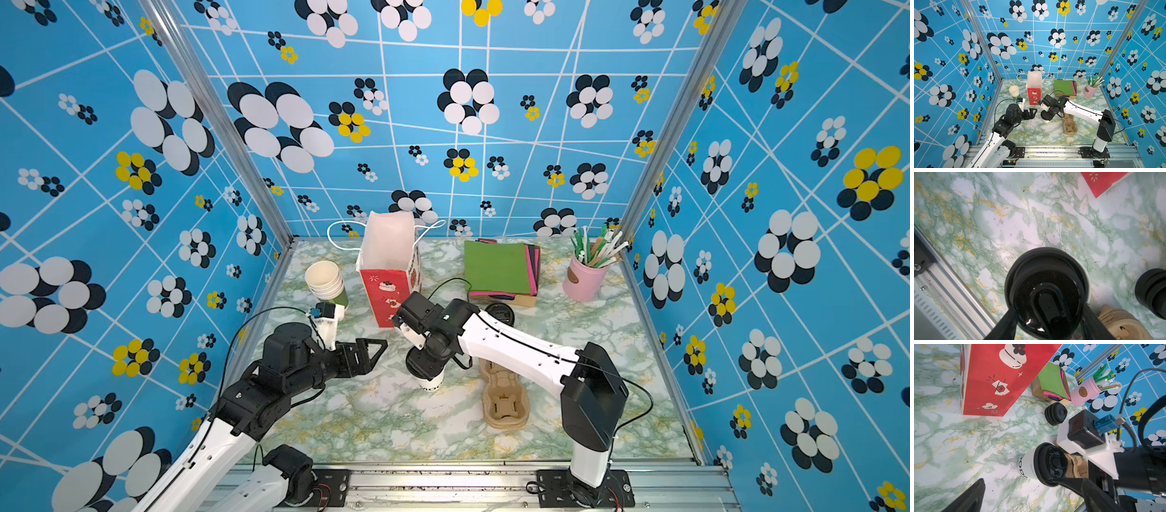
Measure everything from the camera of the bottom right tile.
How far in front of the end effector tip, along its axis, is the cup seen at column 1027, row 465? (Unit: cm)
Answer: Around 10.8 cm to go.
